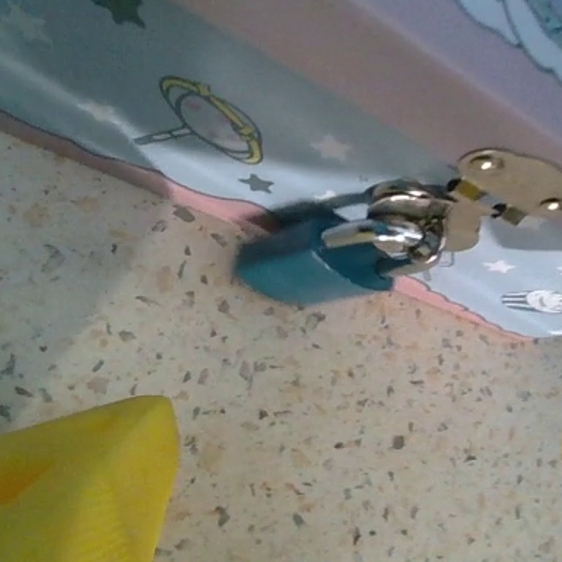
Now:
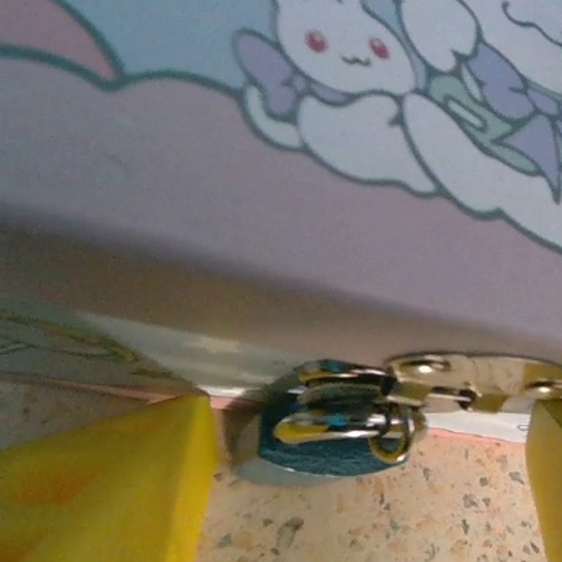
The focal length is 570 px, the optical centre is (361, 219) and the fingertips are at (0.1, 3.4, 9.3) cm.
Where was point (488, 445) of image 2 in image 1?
[447, 316]
